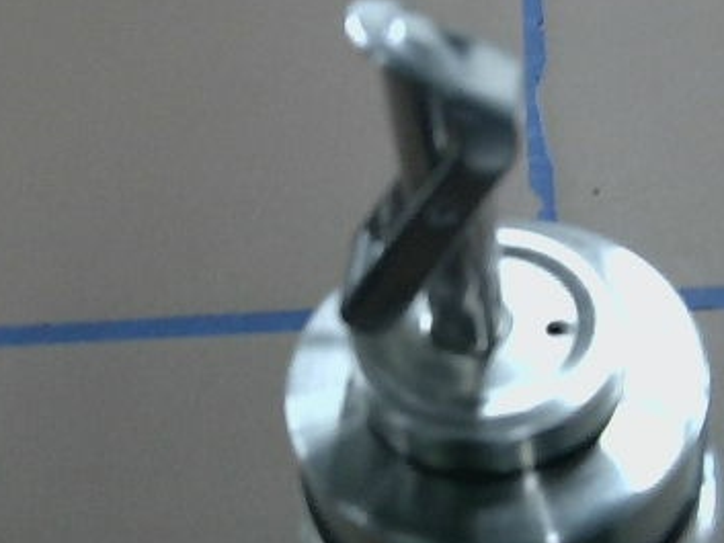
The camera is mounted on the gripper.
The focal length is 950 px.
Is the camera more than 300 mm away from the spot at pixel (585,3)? Yes.
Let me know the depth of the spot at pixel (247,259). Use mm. It's 374 mm away.
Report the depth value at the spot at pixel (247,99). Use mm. It's about 446 mm away.
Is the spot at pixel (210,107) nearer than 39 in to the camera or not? Yes.
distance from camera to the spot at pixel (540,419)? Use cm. Maybe 9.9 cm.
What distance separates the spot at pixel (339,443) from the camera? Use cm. The depth is 10.8 cm.
